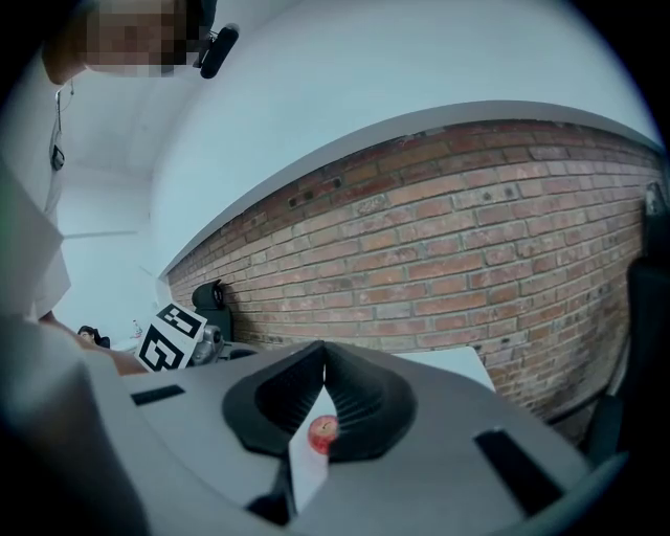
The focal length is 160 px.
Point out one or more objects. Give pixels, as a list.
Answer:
- apple (322, 428)

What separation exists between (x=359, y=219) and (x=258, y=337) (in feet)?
2.530

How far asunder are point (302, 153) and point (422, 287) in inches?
20.57

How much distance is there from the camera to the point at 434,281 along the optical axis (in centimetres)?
41.7

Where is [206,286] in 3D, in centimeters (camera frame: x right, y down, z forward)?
(-70.4, 11.2, 74.1)

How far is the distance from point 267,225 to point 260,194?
0.145m

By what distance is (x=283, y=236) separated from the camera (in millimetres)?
616

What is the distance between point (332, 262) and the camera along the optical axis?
543 mm

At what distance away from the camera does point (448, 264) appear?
1.299 feet

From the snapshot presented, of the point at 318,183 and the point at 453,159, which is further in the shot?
the point at 318,183

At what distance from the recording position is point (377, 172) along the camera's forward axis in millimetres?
443

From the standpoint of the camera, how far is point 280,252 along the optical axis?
632mm

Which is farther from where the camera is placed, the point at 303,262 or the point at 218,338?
the point at 303,262

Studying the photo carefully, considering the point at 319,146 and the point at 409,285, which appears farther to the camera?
the point at 409,285

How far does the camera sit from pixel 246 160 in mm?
473

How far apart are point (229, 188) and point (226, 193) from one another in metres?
0.026

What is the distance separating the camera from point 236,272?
77.3 cm

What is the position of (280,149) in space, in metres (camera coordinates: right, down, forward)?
(-0.165, -0.364, 0.412)
